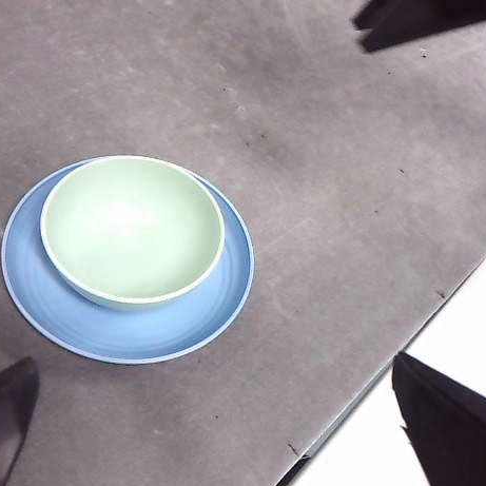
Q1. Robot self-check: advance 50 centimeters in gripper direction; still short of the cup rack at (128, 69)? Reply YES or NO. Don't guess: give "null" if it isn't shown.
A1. null

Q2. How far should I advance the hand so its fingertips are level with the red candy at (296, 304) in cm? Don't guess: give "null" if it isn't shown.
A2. null

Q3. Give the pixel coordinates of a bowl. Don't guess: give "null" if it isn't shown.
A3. (131, 226)

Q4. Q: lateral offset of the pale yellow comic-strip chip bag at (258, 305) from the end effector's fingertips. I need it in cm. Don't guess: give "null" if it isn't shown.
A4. null

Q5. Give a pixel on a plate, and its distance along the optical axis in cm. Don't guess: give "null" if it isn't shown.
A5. (137, 339), 36.8 centimeters

